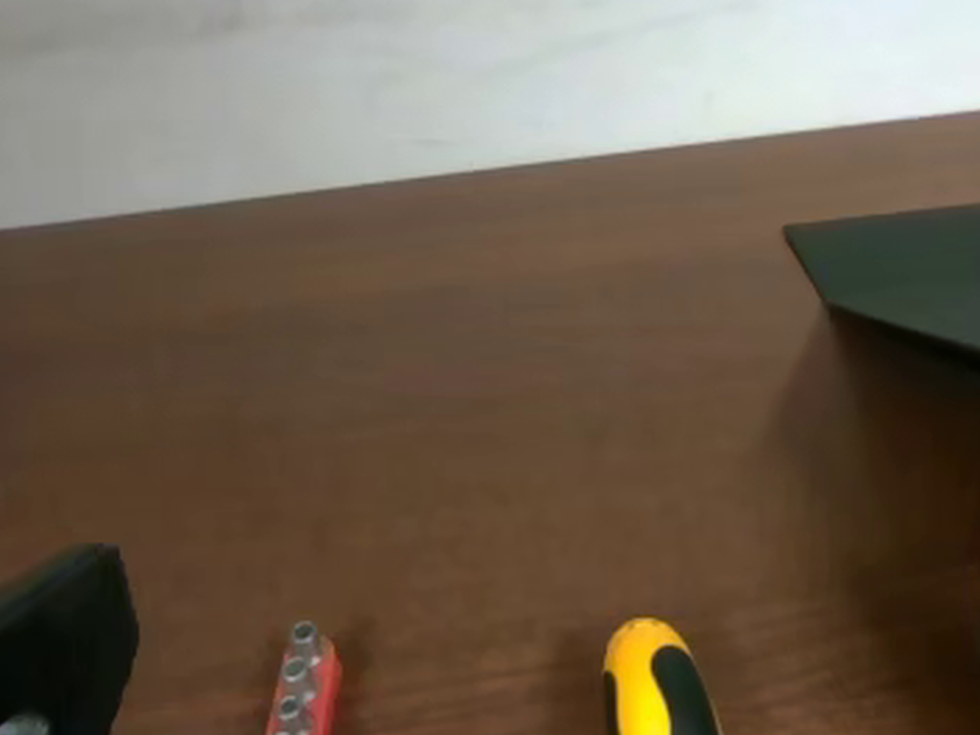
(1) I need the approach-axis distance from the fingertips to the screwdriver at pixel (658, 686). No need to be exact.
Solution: Around 10 centimetres forward.
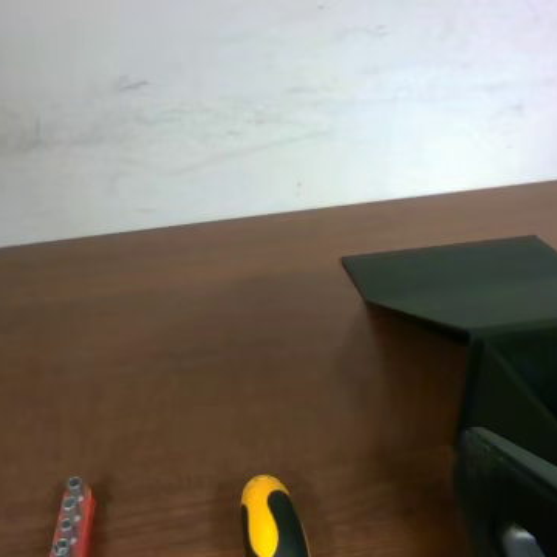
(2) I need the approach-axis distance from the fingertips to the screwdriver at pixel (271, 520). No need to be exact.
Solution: Around 9 centimetres forward.
